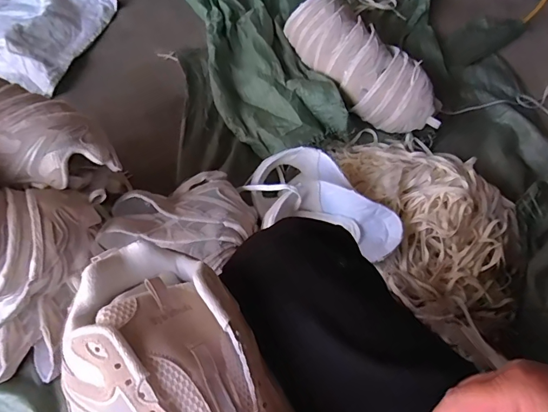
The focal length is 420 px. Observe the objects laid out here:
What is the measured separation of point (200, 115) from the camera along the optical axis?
0.97 meters

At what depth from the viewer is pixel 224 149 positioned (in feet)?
3.02

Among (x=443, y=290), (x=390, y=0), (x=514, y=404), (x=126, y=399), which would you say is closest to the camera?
(x=514, y=404)

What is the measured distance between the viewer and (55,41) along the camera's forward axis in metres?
1.08

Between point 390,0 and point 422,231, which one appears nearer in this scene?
point 422,231

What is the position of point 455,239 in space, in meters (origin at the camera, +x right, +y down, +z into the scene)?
(0.316, 0.058, 0.709)

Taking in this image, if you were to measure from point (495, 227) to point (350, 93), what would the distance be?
410 mm

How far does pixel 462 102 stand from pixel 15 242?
0.98 meters

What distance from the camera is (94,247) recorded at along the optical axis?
0.65m

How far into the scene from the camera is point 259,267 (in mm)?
334

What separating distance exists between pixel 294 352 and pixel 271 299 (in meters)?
0.04

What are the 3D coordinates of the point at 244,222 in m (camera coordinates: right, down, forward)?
(-0.047, 0.026, 0.701)

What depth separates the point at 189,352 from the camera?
11.01 inches

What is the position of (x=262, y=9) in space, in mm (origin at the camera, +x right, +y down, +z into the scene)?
(-28, -492, 1067)

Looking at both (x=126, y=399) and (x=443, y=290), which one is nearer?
(x=126, y=399)

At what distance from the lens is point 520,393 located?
0.775 feet

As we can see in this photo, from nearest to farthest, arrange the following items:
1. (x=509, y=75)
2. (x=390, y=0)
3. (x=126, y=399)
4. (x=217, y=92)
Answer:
(x=126, y=399)
(x=217, y=92)
(x=509, y=75)
(x=390, y=0)

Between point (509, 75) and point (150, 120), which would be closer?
point (150, 120)

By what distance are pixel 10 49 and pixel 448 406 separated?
1.16m

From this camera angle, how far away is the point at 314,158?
30.80 inches

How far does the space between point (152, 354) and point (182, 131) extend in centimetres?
72.8

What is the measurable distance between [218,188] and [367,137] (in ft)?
1.26

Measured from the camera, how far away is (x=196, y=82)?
102.0 cm
